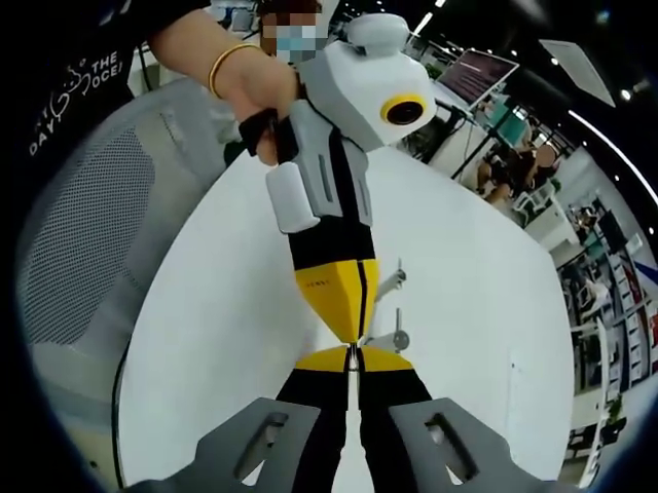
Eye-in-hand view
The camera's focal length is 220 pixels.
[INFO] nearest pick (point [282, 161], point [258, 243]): point [282, 161]
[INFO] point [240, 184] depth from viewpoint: 283 mm
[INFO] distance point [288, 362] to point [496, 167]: 2443 mm
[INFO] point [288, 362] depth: 193 mm
